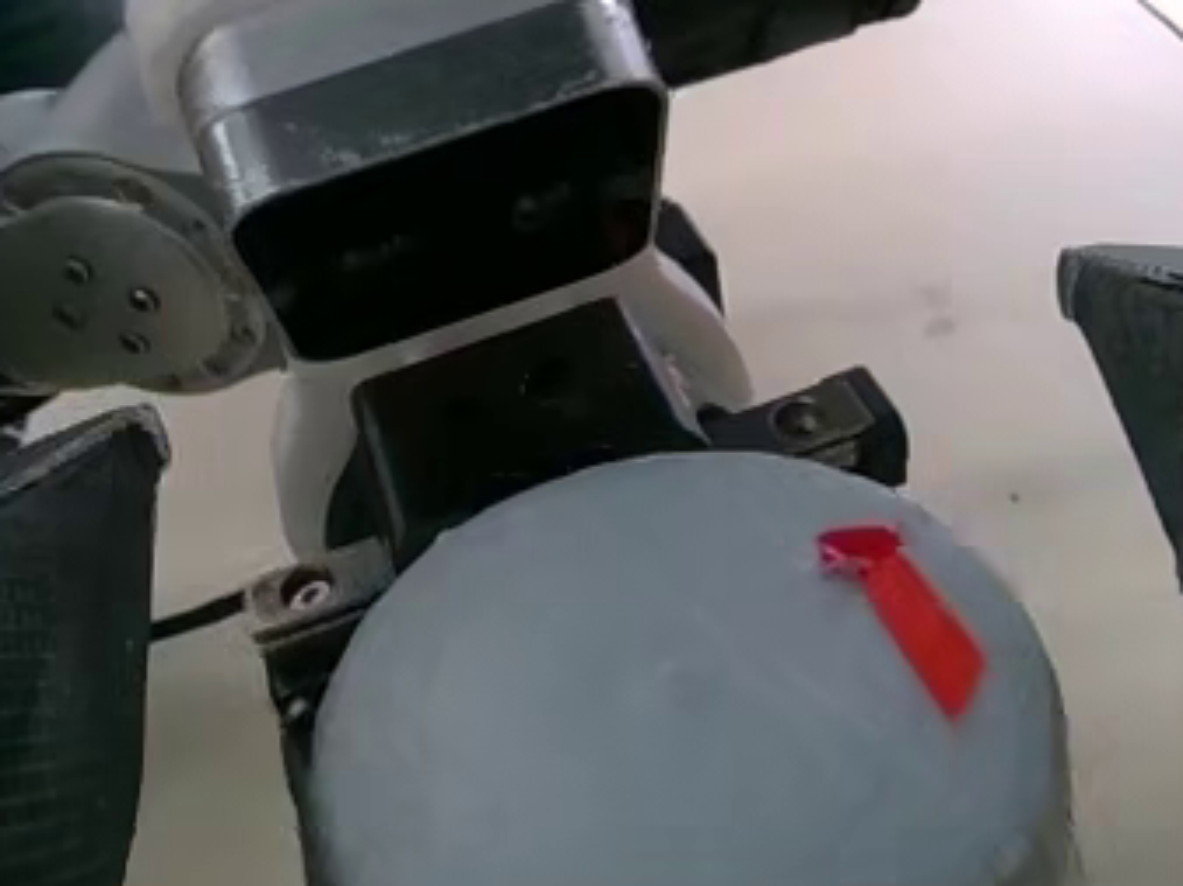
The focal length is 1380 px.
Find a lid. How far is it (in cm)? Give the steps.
Position in the image: (659, 726)
Endpoints: (310, 782), (1058, 699)
Size in the image = sqrt((1058 - 310)^2 + (782 - 699)^2) = 753 px
True size ≈ 4.8 cm
Distance = focal length * true size / size in the image = 1380 * 4.8 / 753 = 8.8 cm
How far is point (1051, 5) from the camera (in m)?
0.485
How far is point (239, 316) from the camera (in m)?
0.237
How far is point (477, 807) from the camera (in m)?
0.083
